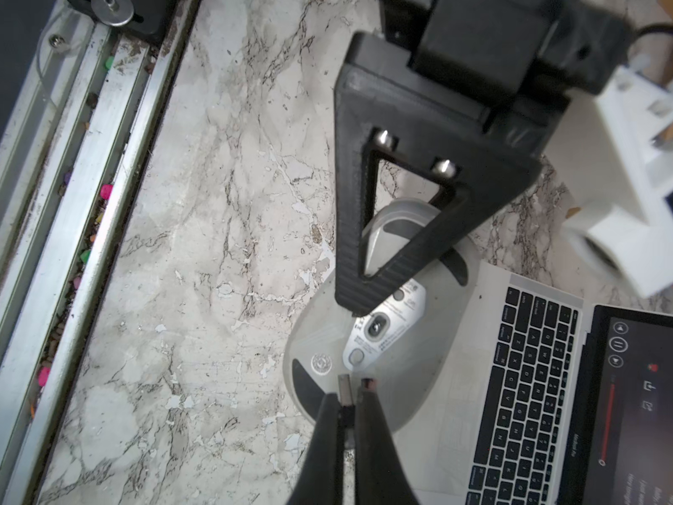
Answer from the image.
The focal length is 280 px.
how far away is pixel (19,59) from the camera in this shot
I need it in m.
0.228
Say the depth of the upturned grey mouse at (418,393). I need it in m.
0.117
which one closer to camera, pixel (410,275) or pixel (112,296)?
pixel (410,275)
